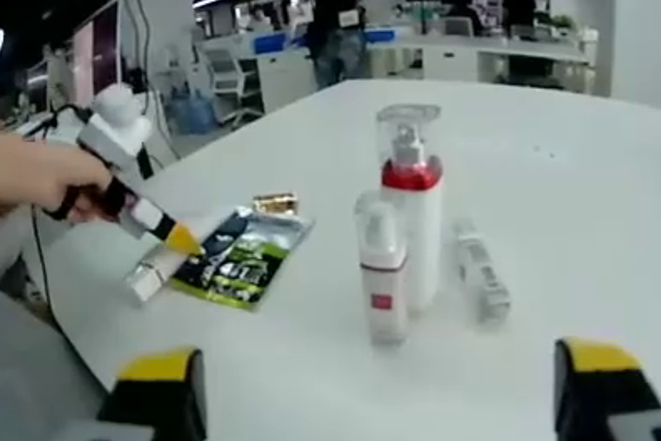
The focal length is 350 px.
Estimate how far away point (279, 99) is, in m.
3.003
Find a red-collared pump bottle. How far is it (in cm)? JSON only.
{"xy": [413, 179], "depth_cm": 22.7}
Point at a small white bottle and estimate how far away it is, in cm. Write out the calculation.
Pixel: (384, 244)
Endpoints: (360, 269), (405, 266)
Apparent size = sqrt((405 - 360)^2 + (269 - 266)^2) = 45 px
Real size: about 2.9 cm
Depth = focal length * real size / apparent size = 350 * 2.9 / 45 = 22.6 cm
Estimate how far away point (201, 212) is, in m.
0.460
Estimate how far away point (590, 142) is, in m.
0.592
